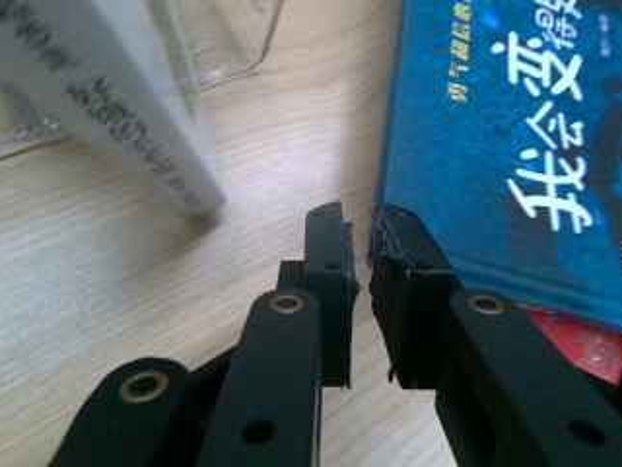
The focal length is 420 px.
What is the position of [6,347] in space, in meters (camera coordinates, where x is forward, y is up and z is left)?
(0.117, -0.031, 0.084)

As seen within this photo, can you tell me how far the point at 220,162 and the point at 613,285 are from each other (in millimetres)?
143

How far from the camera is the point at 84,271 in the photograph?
127mm

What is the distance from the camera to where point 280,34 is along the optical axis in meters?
0.169

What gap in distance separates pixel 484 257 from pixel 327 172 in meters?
0.063

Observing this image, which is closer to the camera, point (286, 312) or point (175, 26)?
point (286, 312)

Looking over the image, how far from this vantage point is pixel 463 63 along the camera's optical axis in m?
0.167

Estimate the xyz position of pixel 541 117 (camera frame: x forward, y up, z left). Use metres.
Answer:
(0.165, 0.046, -0.092)

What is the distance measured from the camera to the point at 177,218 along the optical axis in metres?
0.138

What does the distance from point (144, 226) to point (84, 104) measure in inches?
2.99

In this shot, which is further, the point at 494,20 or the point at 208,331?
the point at 494,20

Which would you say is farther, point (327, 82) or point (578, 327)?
point (327, 82)

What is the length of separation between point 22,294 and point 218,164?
0.231 feet

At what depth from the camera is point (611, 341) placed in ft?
0.486

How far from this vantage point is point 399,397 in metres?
0.142

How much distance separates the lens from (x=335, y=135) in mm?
163

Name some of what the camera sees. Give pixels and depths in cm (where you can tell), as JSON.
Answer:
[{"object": "clear rack", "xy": [224, 37]}, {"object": "red book", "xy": [586, 345], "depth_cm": 14.6}, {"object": "blue picture book", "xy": [566, 146], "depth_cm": 16.3}, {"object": "white book", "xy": [100, 107], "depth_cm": 6.6}]

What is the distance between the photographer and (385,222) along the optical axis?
0.325 ft
